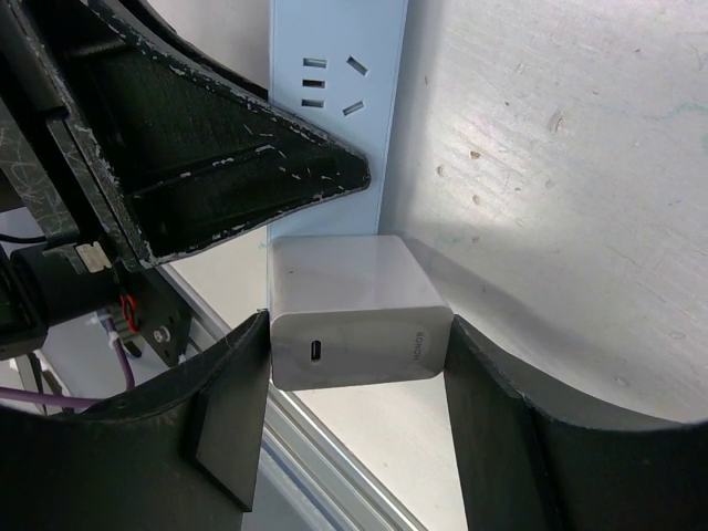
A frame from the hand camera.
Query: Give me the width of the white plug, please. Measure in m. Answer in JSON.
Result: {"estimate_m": 0.053}
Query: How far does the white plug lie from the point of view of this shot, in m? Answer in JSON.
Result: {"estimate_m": 0.127}
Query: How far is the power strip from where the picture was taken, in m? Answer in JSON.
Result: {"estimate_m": 0.146}
